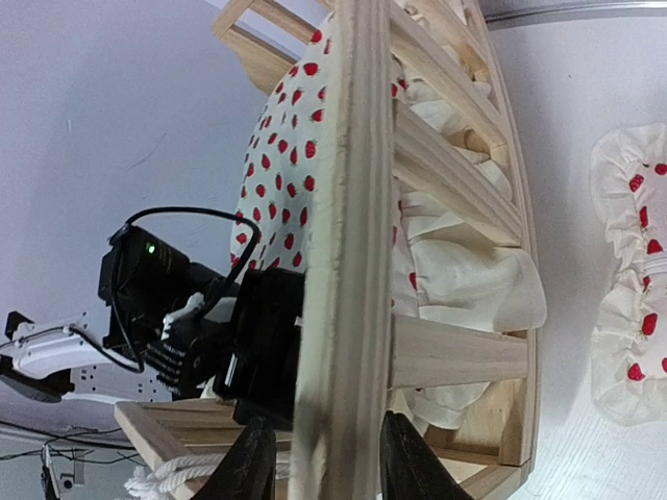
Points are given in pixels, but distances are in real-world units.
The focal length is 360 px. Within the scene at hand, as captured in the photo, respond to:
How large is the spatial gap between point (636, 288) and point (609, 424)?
126 millimetres

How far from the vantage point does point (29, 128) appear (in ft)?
1.660

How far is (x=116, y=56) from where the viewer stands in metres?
0.586

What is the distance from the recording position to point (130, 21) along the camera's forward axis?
58.3cm

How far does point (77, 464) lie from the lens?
648 millimetres

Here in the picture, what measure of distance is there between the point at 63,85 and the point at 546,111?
2.712 feet

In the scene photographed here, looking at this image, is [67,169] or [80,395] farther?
[67,169]

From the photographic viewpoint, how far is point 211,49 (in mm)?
710

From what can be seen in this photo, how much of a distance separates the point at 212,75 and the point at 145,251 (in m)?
0.640

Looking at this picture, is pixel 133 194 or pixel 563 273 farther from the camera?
pixel 133 194

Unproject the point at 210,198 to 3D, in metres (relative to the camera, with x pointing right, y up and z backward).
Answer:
(-0.263, 0.120, -0.775)

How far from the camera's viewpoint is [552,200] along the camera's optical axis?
320 mm

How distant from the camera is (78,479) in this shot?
0.647 meters

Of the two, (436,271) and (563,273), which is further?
(563,273)

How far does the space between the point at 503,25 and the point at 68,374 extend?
80.1cm

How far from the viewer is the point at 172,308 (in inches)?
10.29

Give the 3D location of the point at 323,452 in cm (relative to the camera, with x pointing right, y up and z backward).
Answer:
(-0.1, -5.3, -8.4)

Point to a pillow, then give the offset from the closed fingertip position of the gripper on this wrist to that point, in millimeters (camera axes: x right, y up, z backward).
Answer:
(631,333), offset (239, -14, -112)
